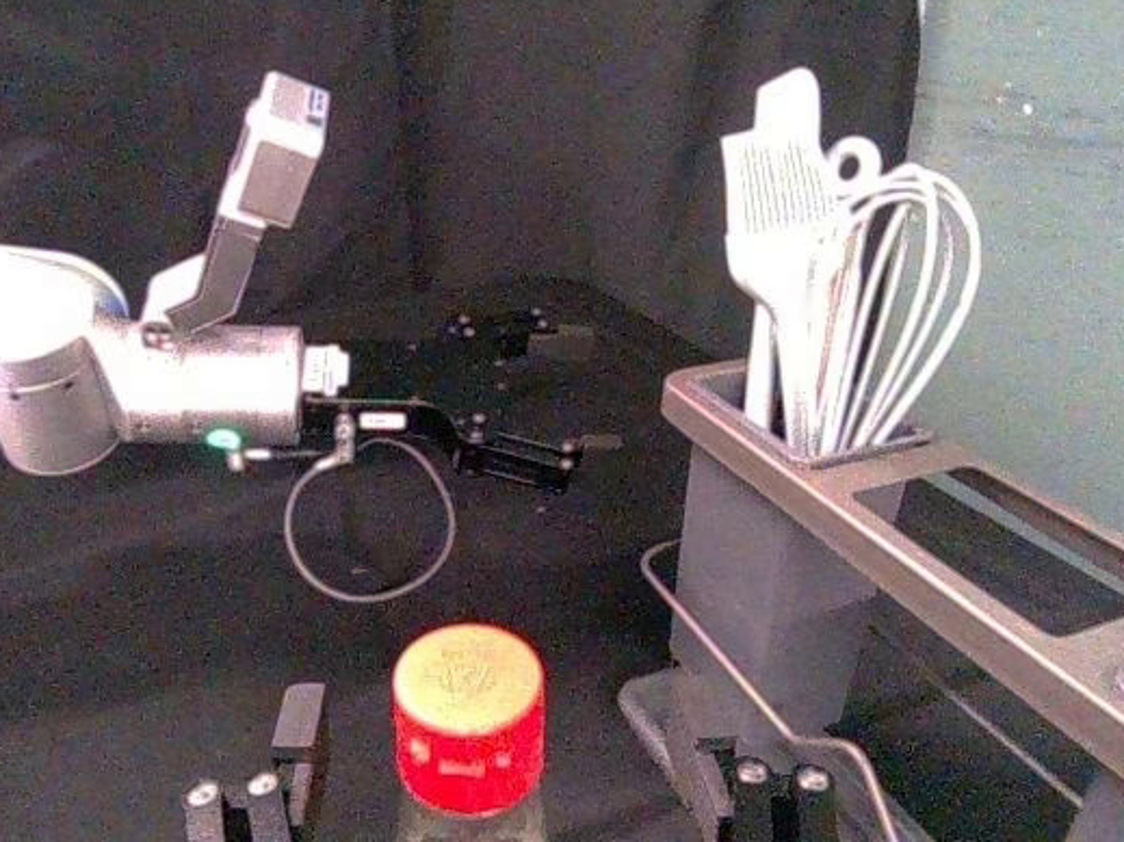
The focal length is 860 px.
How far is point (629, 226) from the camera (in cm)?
88.7
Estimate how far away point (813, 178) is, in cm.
26.3
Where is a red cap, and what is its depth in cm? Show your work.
Location: (468, 682)
Opposite edges: (467, 624), (467, 812)
Span in pixels = 812 − 624 = 188 px
Actual span ≈ 3.5 cm
Depth = focal length × actual span ÷ span in pixels = 860 × 3.5 ÷ 188 = 16.0 cm
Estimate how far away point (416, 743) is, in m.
0.156
